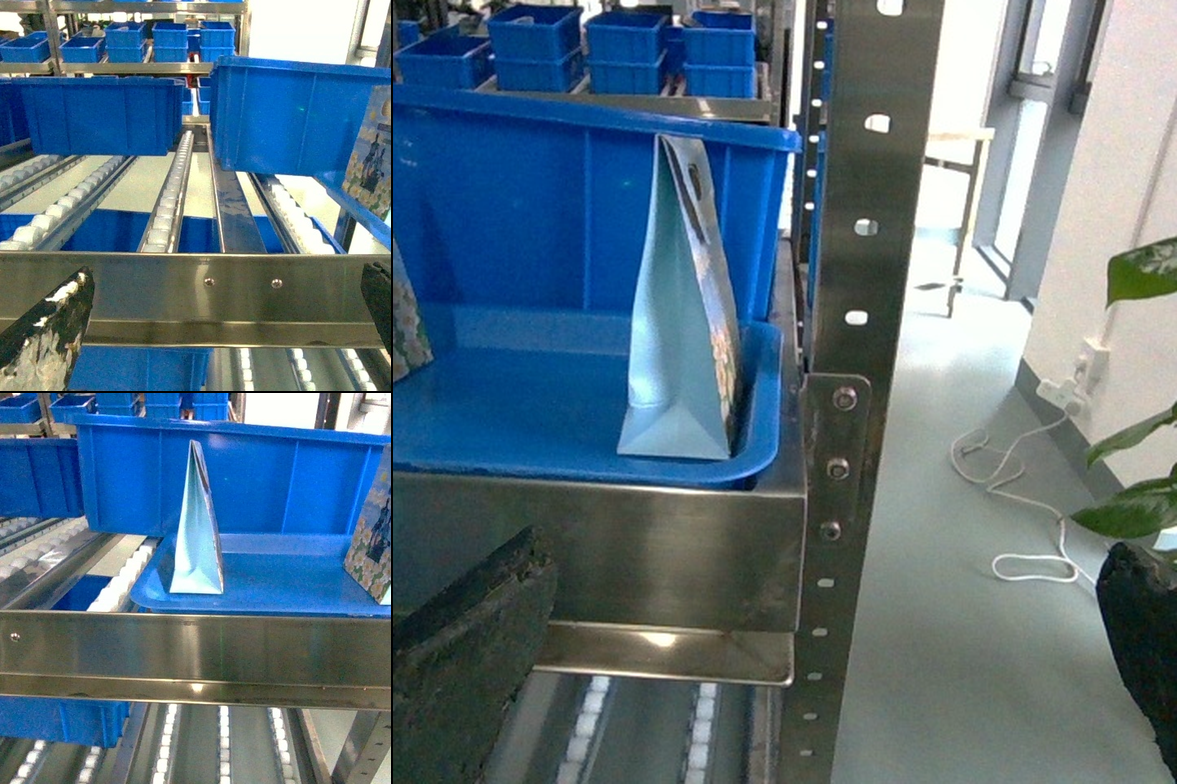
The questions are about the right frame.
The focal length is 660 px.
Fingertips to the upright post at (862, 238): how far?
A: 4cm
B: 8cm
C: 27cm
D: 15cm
C
